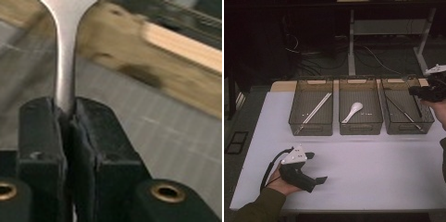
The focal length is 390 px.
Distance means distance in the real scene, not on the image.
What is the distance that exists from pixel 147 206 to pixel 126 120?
0.246m

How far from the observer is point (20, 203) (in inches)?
2.52

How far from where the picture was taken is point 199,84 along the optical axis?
0.326 meters

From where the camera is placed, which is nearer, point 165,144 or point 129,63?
point 165,144

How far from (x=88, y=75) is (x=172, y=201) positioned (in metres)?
0.273

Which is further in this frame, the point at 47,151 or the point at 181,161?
the point at 181,161

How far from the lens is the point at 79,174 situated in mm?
85

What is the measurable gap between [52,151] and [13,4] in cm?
30.6

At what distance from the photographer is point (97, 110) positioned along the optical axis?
94 mm

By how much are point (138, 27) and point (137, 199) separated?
0.256m

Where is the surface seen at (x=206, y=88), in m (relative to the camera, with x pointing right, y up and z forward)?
(0.072, 0.018, 0.326)

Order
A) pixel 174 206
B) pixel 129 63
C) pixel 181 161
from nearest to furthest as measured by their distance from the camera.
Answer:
1. pixel 174 206
2. pixel 181 161
3. pixel 129 63

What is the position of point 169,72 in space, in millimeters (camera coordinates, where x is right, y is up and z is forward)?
(44, 31, 330)

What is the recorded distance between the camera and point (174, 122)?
0.320 metres

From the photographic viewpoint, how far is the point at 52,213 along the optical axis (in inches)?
2.92

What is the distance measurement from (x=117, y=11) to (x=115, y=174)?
0.828 ft

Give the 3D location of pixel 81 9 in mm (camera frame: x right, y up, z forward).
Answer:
(-7, 23, 88)

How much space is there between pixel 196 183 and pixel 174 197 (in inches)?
8.96

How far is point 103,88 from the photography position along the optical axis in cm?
33.2

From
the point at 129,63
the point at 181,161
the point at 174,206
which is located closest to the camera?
the point at 174,206

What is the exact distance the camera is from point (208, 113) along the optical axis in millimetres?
330

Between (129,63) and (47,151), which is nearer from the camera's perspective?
(47,151)

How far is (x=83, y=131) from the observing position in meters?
0.088
